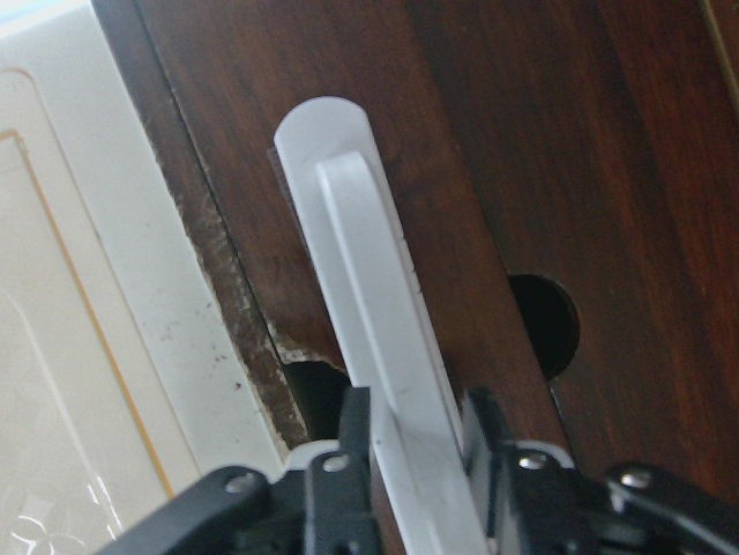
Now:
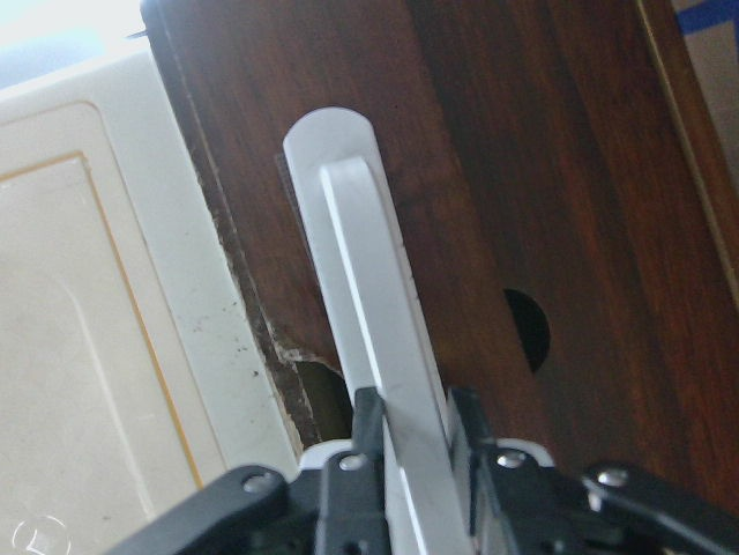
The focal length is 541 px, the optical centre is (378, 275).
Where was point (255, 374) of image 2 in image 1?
[238, 386]
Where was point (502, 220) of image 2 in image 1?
[522, 194]
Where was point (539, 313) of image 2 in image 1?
[568, 302]
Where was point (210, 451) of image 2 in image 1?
[190, 477]
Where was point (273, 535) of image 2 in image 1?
on the gripper
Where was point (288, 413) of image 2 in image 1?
[277, 431]
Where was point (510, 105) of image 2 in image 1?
[528, 56]
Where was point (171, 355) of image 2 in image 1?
[137, 368]
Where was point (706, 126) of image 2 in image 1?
out of view
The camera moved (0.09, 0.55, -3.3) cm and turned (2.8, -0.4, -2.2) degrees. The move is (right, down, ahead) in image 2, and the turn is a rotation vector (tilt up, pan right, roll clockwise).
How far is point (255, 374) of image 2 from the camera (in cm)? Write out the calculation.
Match in image 1: (238, 386)
Lens distortion: small
With the camera's turn undone = (238, 386) rotated by (-2.8, 0.4, 2.2) degrees = (236, 408)
Disparity in y = 408 - 374 = 34 px
Pixels from centre = 408 - 275 = 133 px
Depth = (focal length × move down - pixels from centre × move ahead) / disparity = (541 × 0.55 - 133 × (-3.3)) / 34 = (297.55 - (-438.9)) / 34 = 736.45 / 34 = 21.7 cm
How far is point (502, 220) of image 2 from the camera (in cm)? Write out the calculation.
Match in image 1: (522, 194)
Lens distortion: small
With the camera's turn undone = (522, 194) rotated by (-2.8, 0.4, 2.2) degrees = (528, 226)
Disparity in x = 528 - 502 = 26 px
Pixels from centre = 528 - 378 = 150 px
Depth = (focal length × move right - pixels from centre × move ahead) / disparity = (541 × 0.09 - 150 × (-3.3)) / 26 = (48.69 - (-495)) / 26 = 543.69 / 26 = 20.9 cm
